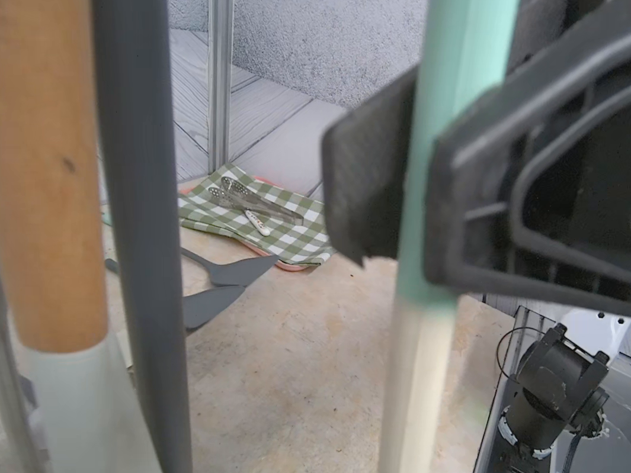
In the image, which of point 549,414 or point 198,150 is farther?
point 198,150

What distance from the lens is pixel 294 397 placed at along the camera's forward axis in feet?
1.461

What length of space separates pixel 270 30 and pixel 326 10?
125 mm

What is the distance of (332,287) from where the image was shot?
25.16 inches

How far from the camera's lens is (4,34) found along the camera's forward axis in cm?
7.9

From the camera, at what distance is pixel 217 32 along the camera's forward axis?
85.6 centimetres

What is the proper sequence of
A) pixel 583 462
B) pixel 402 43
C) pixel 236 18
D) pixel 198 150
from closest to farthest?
pixel 583 462
pixel 402 43
pixel 236 18
pixel 198 150

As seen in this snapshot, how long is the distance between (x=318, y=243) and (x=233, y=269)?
0.168m

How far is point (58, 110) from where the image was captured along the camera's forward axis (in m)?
0.084

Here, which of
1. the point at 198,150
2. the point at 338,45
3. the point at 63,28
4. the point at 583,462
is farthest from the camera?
the point at 198,150

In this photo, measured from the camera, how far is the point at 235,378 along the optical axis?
45.8 cm

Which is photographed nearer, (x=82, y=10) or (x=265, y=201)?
(x=82, y=10)

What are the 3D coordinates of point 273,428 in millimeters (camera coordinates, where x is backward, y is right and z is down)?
(-408, -42, 191)

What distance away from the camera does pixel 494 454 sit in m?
0.404

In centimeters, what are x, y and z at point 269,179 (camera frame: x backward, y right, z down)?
(-93.9, -9.4, -11.2)

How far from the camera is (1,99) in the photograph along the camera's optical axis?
81 mm

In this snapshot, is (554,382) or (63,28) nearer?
(63,28)

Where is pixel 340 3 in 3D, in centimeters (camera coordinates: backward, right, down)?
(-74.5, 5.2, -37.0)

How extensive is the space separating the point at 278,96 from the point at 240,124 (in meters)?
0.117

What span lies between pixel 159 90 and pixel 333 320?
491mm

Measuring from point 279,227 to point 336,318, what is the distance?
0.233 metres

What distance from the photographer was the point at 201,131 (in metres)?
0.926

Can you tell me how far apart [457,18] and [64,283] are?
85 mm
